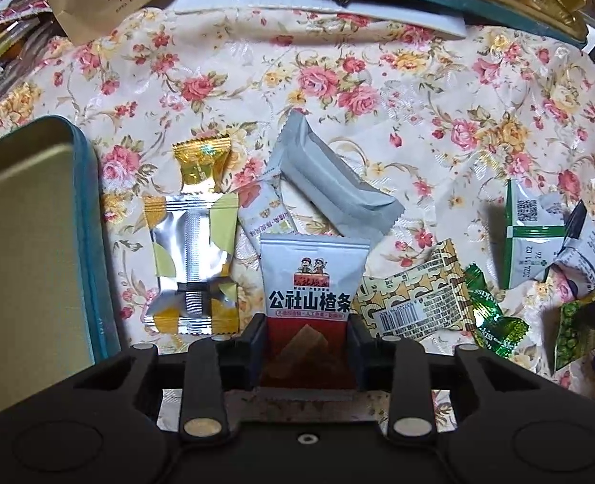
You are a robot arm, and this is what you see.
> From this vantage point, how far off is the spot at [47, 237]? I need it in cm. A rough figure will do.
around 19 cm
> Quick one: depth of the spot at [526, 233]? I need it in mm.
around 165 mm
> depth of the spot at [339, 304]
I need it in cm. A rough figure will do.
around 13 cm
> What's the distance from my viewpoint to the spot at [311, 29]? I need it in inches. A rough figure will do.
around 8 in
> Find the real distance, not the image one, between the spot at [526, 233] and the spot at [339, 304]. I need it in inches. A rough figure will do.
around 5 in
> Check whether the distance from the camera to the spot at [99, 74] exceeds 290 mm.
no
